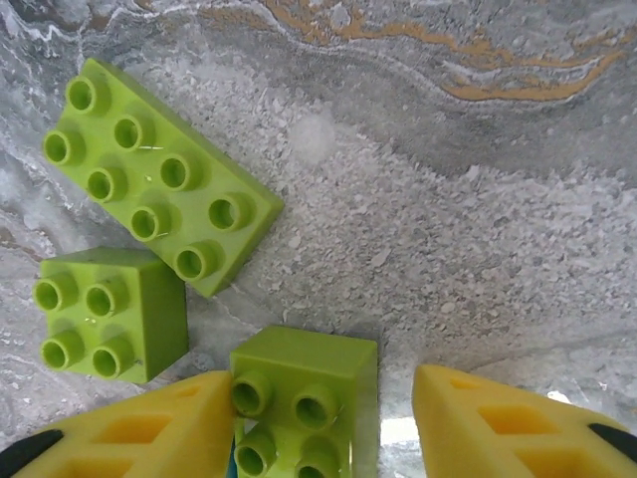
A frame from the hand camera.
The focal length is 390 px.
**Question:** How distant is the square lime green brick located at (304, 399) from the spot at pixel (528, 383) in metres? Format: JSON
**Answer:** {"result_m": 0.055}

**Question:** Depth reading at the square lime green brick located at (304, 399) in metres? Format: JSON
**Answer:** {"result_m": 0.087}

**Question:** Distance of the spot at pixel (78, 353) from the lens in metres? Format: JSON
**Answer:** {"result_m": 0.103}

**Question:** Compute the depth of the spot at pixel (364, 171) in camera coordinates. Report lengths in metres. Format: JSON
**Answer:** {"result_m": 0.096}

